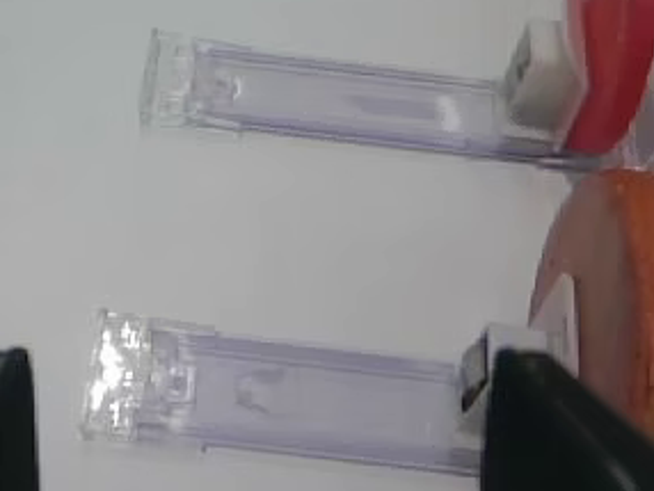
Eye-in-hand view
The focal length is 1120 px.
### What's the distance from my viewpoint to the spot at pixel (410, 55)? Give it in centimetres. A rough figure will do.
Looks like 38 cm.

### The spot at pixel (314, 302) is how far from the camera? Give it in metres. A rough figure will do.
Somewhere near 0.33 m.

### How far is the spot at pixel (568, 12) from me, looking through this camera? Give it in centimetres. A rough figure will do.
It's 35 cm away.

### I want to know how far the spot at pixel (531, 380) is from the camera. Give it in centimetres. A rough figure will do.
It's about 11 cm away.

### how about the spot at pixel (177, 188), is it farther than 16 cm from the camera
Yes.

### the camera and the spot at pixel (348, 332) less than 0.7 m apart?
Yes.

